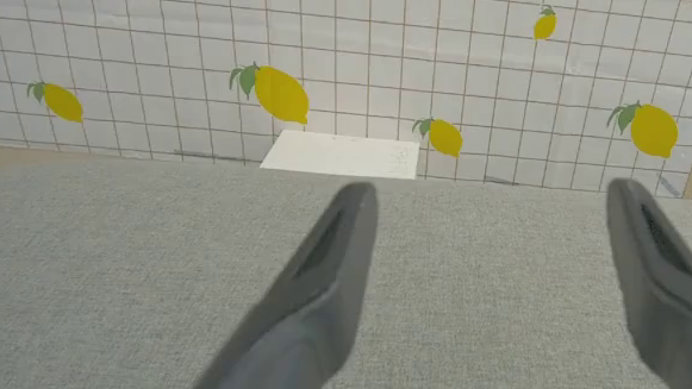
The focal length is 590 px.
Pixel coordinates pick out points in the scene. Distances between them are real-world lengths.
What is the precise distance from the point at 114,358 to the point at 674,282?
256mm

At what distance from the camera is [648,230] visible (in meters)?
0.090

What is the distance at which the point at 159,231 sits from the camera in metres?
0.367

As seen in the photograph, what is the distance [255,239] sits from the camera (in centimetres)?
35.5

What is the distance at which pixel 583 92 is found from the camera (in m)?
0.821

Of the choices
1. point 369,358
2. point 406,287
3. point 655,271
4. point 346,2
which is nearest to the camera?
point 655,271

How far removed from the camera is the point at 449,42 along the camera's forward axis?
2.689 feet

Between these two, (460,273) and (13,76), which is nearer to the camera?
(460,273)

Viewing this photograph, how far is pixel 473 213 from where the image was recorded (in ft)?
1.220

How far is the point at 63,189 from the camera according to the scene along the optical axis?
0.420m

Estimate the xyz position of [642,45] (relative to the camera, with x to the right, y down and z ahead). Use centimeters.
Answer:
(41.9, -21.4, 76.7)

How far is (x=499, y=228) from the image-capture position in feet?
1.168

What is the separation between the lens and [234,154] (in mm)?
963

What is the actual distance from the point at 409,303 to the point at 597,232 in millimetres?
137

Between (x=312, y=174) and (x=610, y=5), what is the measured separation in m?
0.556

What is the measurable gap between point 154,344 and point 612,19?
723 mm

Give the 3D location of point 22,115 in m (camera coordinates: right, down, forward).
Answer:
(-0.493, -0.124, 1.004)

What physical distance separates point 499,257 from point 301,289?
0.258m

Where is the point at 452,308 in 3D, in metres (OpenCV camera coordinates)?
(0.053, 0.057, 0.294)

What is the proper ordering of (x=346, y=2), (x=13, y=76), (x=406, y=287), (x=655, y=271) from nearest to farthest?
(x=655, y=271) < (x=406, y=287) < (x=346, y=2) < (x=13, y=76)

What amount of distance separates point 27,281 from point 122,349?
8.1cm

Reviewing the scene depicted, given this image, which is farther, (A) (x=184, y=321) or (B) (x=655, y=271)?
(A) (x=184, y=321)

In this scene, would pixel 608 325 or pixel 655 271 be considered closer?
pixel 655 271
